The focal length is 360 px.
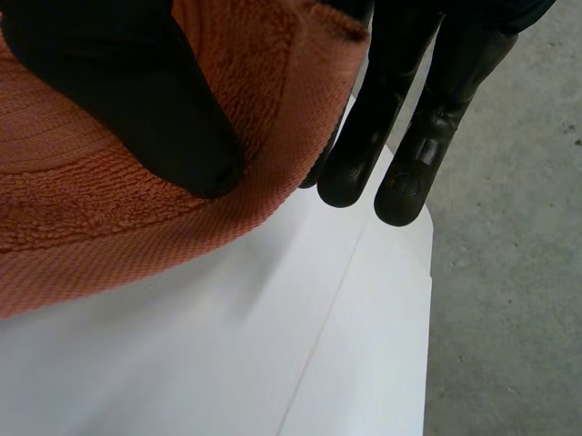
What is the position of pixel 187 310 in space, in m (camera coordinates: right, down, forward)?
(-0.048, 0.046, 0.172)

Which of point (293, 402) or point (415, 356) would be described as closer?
point (293, 402)

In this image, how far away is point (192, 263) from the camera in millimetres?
185

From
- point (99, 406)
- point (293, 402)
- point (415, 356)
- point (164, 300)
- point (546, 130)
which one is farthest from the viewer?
point (546, 130)

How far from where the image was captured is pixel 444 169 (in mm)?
545

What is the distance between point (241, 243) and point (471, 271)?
1.714 feet

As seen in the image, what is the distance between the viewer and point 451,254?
60.6 centimetres

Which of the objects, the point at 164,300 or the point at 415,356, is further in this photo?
the point at 415,356

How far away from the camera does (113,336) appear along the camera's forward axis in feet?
0.468

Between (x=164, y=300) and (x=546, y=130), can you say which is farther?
(x=546, y=130)

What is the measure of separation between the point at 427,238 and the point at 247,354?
1.267 ft

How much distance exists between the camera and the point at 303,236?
0.884 feet

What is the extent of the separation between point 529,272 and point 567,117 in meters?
0.246

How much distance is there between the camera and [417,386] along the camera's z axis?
29.5 cm

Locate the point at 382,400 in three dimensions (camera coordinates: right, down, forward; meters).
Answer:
(0.067, 0.131, 0.252)

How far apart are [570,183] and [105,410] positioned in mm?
595

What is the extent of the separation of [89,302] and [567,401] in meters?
0.845

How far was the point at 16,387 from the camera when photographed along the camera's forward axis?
0.115 m

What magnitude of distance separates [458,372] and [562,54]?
59.2 centimetres

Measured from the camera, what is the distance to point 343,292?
0.276 meters

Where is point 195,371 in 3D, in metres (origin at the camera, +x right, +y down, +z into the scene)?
(-0.041, 0.071, 0.161)

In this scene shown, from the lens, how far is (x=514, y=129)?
0.486 m

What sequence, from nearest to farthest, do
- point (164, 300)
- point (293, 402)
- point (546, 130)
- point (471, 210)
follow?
point (164, 300)
point (293, 402)
point (546, 130)
point (471, 210)
